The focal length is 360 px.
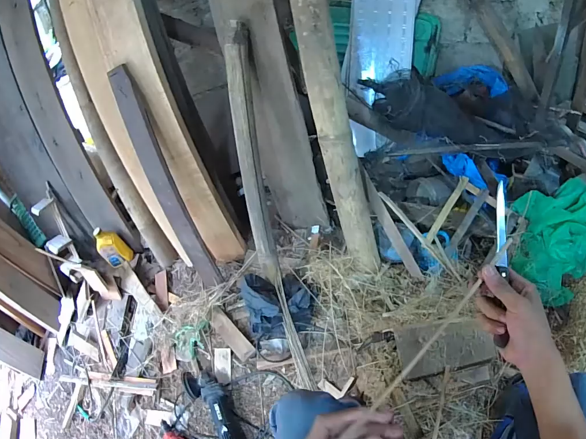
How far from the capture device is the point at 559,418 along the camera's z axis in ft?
0.81

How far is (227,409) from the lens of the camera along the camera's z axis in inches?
34.92

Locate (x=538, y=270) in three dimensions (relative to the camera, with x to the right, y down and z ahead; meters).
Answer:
(0.625, 0.129, 0.751)

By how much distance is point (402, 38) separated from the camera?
105.0 centimetres

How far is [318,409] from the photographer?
1.463 ft

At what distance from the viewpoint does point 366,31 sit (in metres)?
1.07

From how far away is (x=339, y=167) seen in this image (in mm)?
860

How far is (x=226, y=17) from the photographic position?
0.82 metres

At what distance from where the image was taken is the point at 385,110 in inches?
40.71

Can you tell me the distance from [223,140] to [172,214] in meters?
0.57

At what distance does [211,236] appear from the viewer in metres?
1.14

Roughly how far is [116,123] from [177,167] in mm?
233

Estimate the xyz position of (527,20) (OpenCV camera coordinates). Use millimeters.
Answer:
(823, -807, 993)

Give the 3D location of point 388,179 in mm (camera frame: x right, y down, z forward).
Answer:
(320, -136, 1172)

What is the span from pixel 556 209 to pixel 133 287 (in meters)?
1.43

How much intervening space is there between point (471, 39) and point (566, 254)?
90.4 cm
